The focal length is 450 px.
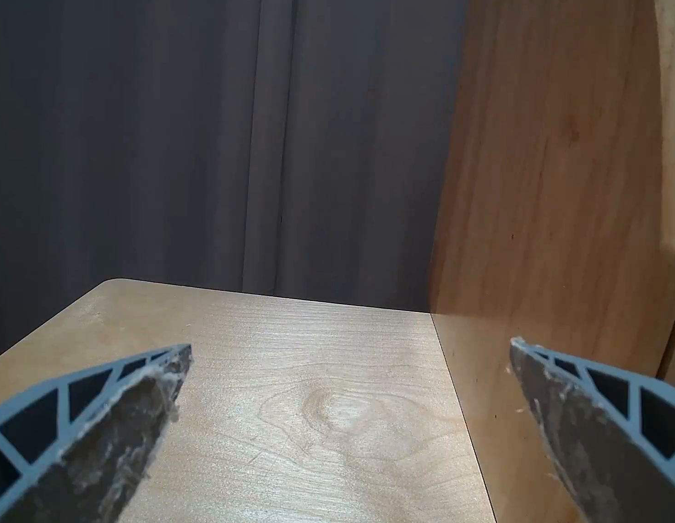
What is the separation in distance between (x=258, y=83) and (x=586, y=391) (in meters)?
0.954

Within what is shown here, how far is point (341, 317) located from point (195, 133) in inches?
26.13

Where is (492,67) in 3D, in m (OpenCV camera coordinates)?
(0.120, -0.150, 0.326)

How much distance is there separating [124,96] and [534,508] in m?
1.045

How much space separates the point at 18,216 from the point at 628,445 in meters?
1.283

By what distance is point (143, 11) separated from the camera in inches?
34.80

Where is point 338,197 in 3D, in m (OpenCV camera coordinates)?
(0.001, -0.142, 0.991)

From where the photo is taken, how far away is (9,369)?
33.8cm

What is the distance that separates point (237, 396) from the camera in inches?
13.38

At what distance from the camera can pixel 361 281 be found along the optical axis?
104.9 cm

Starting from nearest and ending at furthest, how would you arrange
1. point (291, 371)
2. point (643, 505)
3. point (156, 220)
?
point (643, 505)
point (291, 371)
point (156, 220)

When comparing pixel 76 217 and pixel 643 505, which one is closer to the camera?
pixel 643 505

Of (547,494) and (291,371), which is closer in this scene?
(547,494)

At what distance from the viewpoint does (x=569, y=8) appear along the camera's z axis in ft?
0.643

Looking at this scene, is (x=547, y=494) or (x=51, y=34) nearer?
(x=547, y=494)

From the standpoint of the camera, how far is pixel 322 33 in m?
0.892

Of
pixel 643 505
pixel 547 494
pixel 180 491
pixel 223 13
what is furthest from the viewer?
pixel 223 13

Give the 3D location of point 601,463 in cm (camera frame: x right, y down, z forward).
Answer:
(4.6, 3.6, 7.2)

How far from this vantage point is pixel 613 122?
159mm

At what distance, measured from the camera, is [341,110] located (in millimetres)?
937

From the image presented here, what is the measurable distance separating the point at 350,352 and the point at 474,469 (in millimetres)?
162

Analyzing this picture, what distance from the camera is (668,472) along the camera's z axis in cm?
5.6

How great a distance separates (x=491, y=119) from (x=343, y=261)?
28.54 inches
